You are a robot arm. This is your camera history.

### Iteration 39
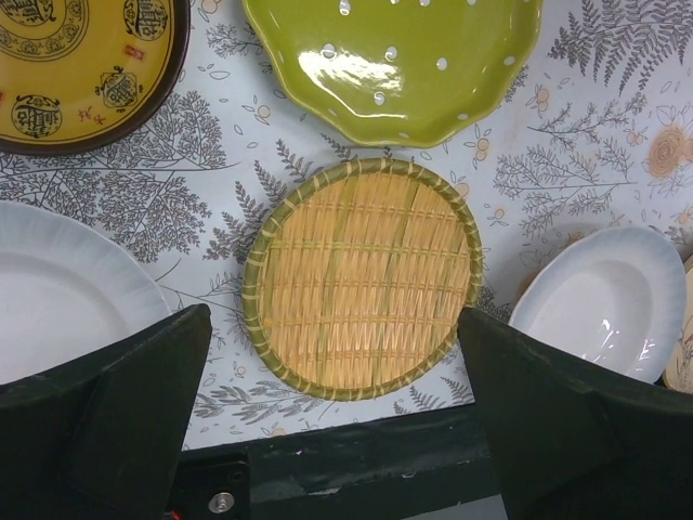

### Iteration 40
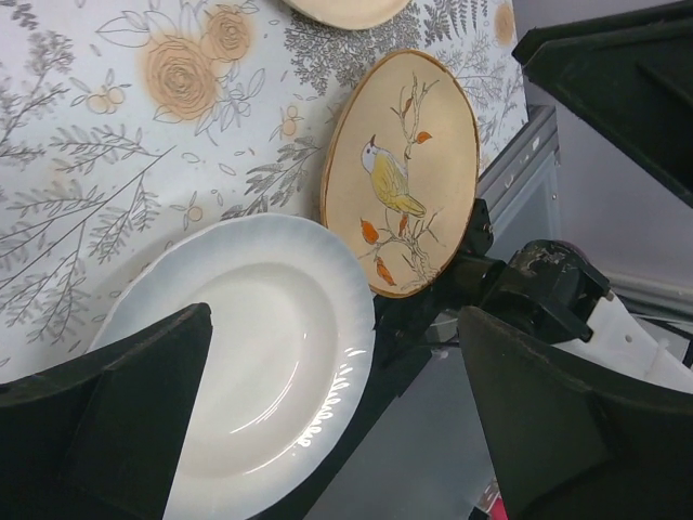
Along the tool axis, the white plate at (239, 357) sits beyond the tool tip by 56 millimeters.
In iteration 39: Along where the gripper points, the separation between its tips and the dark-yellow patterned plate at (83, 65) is 138 millimeters.
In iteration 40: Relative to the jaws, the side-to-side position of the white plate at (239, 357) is 68 millimeters left.
